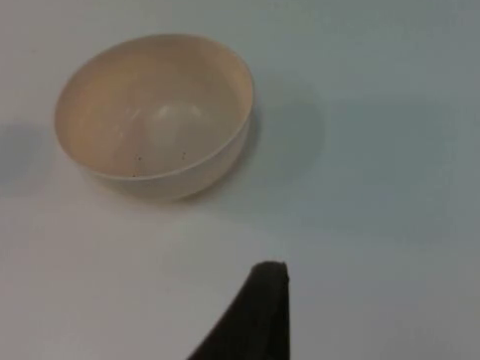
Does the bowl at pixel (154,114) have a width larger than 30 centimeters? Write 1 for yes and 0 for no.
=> 0
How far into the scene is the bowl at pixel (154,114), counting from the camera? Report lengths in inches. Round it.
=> I'd estimate 20 inches.
